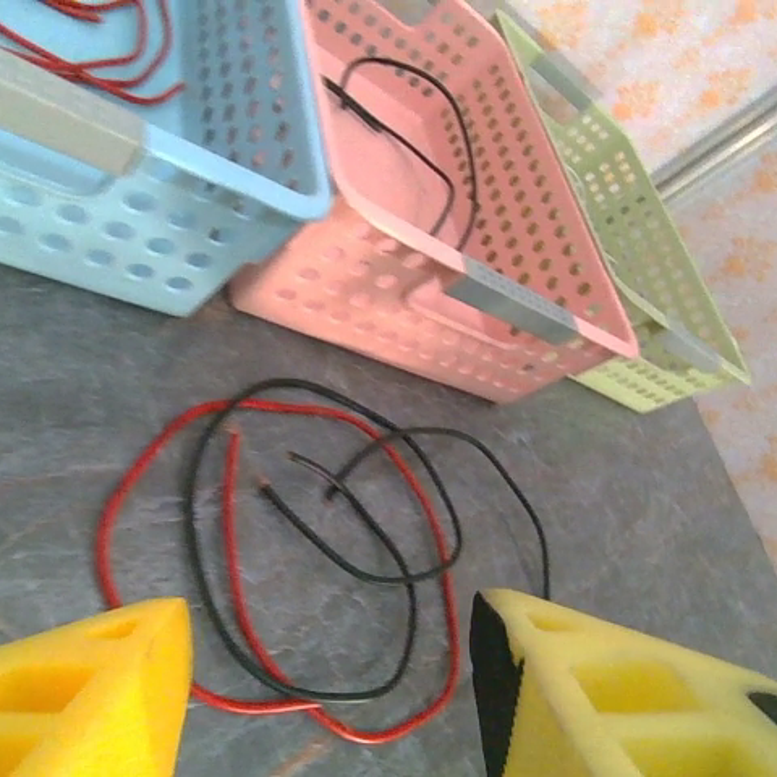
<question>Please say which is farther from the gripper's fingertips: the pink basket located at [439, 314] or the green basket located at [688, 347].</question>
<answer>the green basket</answer>
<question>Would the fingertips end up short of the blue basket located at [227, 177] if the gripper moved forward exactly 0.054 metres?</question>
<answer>yes</answer>
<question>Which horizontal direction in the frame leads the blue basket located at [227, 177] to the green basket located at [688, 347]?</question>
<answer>right</answer>
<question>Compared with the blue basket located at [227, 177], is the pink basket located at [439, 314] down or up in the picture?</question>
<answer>down</answer>
